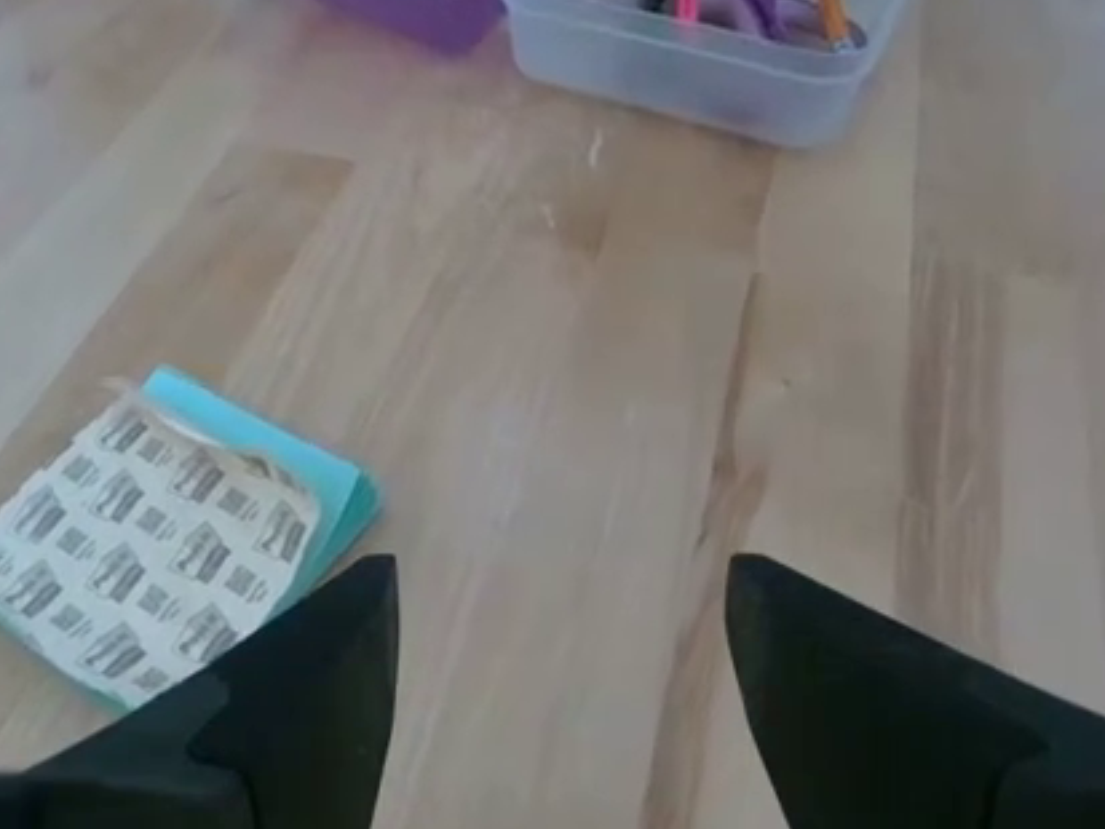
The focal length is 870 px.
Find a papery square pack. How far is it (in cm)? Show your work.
Pixel: (148, 530)
Opposite edges: (39, 654), (282, 432)
Size in the image = √((282 − 39)² + (654 − 432)²) = 329 px
Actual size ≈ 7.5 cm
Distance from the camera = focal length × actual size / size in the image = 870 × 7.5 / 329 = 19.8 cm
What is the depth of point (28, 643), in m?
0.196
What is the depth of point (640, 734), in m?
0.188
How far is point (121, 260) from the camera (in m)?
0.283
